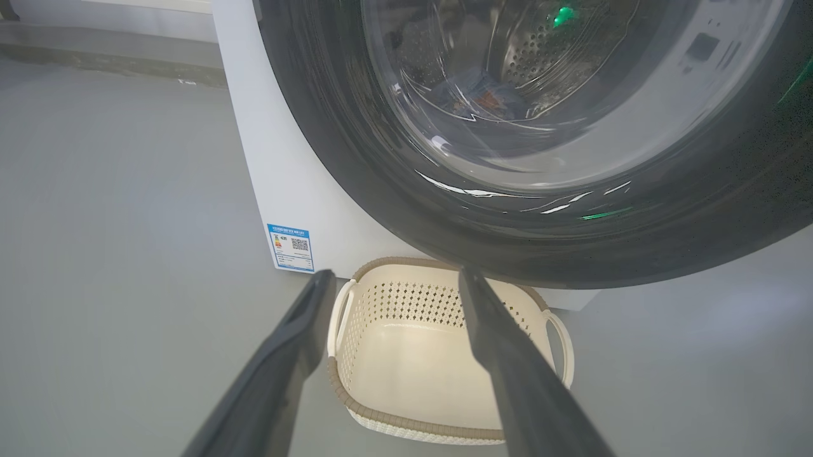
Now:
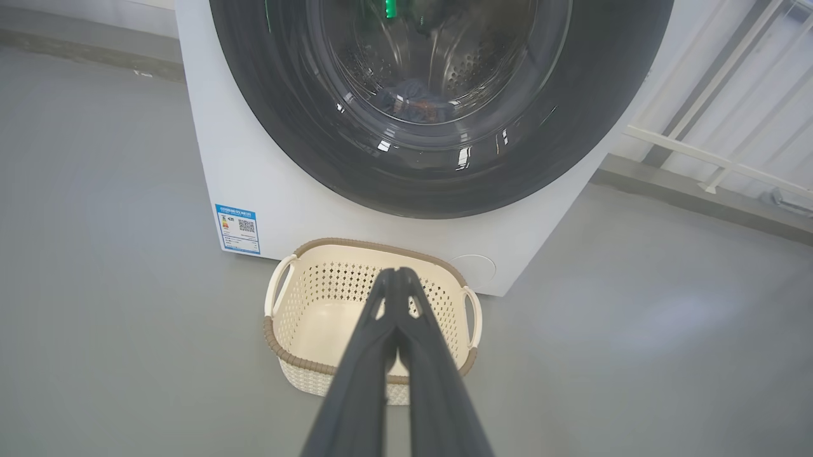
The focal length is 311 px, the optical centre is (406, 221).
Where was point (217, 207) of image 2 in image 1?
[269, 226]
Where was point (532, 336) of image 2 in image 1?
[618, 359]
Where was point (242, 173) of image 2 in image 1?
[293, 191]
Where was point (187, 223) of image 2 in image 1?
[239, 238]
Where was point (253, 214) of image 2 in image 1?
[306, 233]
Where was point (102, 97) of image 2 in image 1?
[151, 110]
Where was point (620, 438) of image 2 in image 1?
out of view
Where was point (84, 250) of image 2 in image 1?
[142, 272]
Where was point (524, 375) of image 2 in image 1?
[614, 407]
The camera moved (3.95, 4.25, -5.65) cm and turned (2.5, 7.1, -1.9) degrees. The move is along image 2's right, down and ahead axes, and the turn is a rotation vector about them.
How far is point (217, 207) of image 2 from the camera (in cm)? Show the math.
Match in image 1: (269, 226)
Lens distortion: small
Corrected for the turn = (269, 226) rotated by (-2.5, -7.1, 1.9) degrees = (219, 235)
Disparity in y = 235 - 207 = 28 px
Pixels from centre = 235 - 221 = 14 px
Depth = (focal length * move down - pixels from centre * move ahead) / disparity = (311 * 4.25 - 14 * (-5.65)) / 28 = (1321.75 - (-79.1)) / 28 = 1400.85 / 28 = 50.0 cm
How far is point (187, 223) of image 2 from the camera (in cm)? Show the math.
Match in image 1: (239, 238)
Lens distortion: small
Corrected for the turn = (239, 238) rotated by (-2.5, -7.1, 1.9) degrees = (184, 247)
Disparity in y = 247 - 223 = 24 px
Pixels from centre = 247 - 221 = 26 px
Depth = (focal length * move down - pixels from centre * move ahead) / disparity = (311 * 4.25 - 26 * (-5.65)) / 24 = (1321.75 - (-146.9)) / 24 = 1468.65 / 24 = 61.2 cm
